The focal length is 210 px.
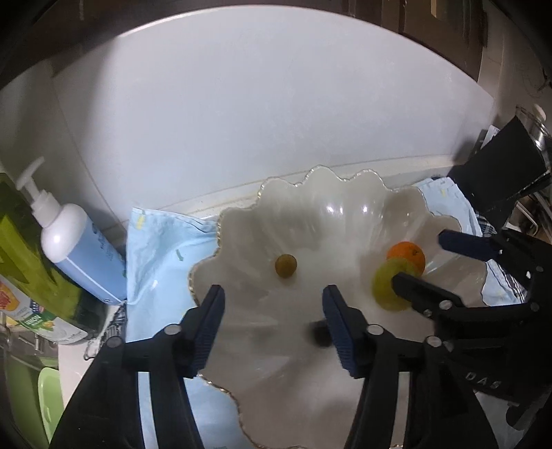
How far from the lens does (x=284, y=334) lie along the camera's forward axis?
17.9cm

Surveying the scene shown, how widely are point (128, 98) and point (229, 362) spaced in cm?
22.0

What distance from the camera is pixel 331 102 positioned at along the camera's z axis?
0.182 metres

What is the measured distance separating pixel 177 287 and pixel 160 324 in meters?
0.046

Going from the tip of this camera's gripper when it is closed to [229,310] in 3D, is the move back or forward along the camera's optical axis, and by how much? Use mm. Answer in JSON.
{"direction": "forward", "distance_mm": 35}

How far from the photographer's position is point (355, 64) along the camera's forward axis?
0.150 meters

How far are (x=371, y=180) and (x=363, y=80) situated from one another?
0.120 meters

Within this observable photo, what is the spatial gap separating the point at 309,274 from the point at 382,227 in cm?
10.7

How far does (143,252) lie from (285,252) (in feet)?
0.507

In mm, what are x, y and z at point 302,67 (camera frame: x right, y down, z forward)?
(26, -150, 145)

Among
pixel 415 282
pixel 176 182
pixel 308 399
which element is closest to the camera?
pixel 415 282

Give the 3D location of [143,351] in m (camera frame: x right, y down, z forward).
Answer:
(-0.054, 0.048, 0.065)

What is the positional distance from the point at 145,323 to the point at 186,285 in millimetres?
66

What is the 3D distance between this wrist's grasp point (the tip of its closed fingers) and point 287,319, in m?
0.075

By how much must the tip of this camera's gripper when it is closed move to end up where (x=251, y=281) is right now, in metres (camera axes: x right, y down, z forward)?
(-0.020, 0.009, 0.064)

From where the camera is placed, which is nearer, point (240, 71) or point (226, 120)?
point (240, 71)

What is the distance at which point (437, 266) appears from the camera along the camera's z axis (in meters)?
0.191

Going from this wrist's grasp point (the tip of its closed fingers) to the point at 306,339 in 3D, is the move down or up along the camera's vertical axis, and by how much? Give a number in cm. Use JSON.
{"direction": "down", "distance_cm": 6.1}

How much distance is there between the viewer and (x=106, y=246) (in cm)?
16.5

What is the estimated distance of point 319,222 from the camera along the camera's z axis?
0.239m

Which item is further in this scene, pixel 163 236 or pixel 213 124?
pixel 163 236

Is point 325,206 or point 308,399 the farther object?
point 325,206

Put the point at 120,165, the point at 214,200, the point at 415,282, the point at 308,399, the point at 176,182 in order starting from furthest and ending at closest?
the point at 214,200
the point at 176,182
the point at 120,165
the point at 308,399
the point at 415,282

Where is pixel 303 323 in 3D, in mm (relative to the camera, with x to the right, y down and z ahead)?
(28, 83, 186)

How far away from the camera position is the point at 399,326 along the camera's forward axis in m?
0.176

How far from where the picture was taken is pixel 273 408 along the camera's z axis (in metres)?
0.112

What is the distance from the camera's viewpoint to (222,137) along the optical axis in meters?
0.179
